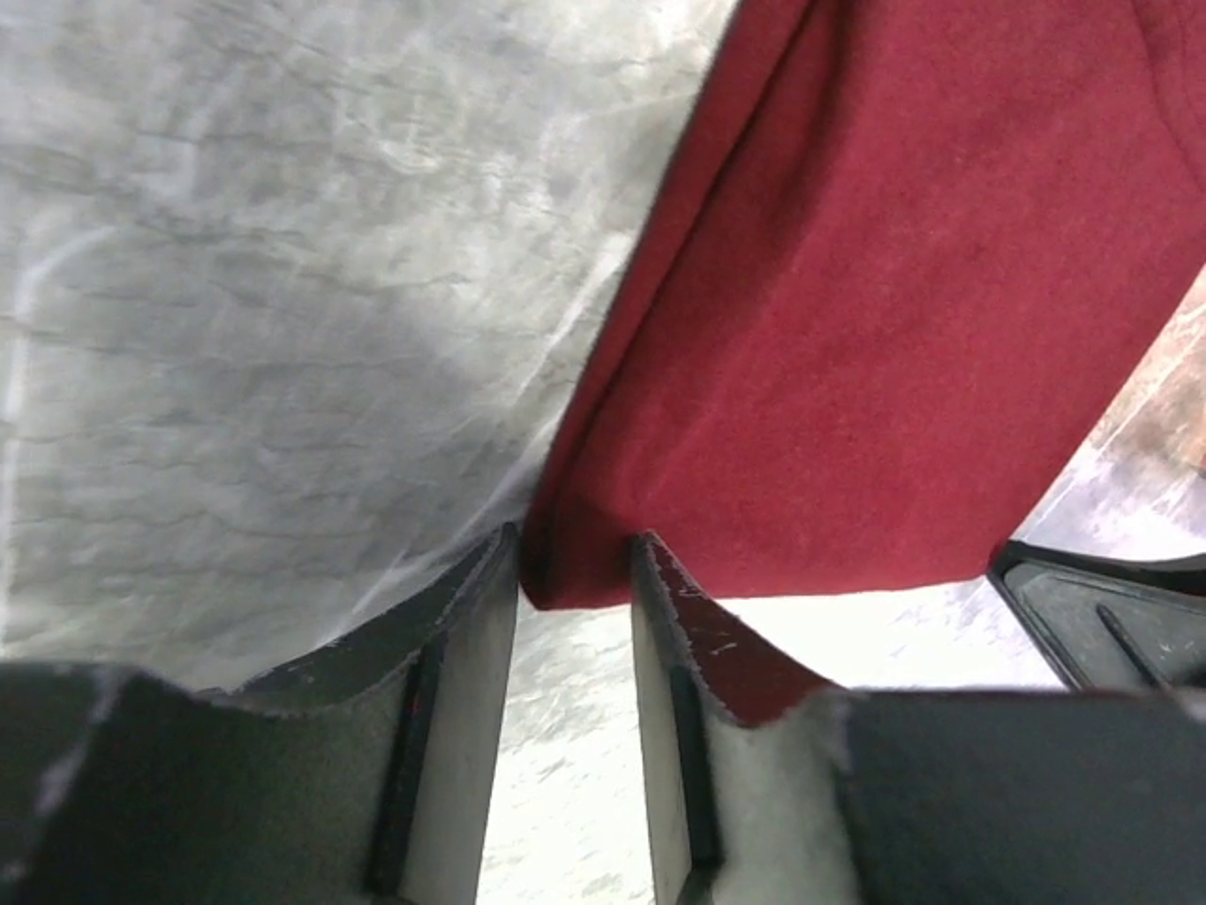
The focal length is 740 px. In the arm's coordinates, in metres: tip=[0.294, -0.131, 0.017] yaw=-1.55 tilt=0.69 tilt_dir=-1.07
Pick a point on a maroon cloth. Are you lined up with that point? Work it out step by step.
Maroon cloth: at (924, 240)
Where the gripper would land, going straight down: (551, 526)
Gap right in the picture ≈ 0.105 m
Gap up in the picture ≈ 0.043 m
Picture right, in the arm's axes = (cos(yaw), sin(yaw)) = (cos(-1.55), sin(-1.55)) = (0.021, -1.000)
Picture up, in the arm's axes = (-sin(yaw), cos(yaw)) = (1.000, 0.021)
Move = gap right × picture right + gap up × picture up = 0.105 × (0.021, -1.000) + 0.043 × (1.000, 0.021) = (0.045, -0.104) m
Goal = tip + move = (0.294, -0.131) + (0.045, -0.104) = (0.339, -0.235) m
Length of the move = √(0.045² + (-0.104)²) = 0.113 m
Lined up (within 0.02 m)? 0.113 ≥ 0.02, so no
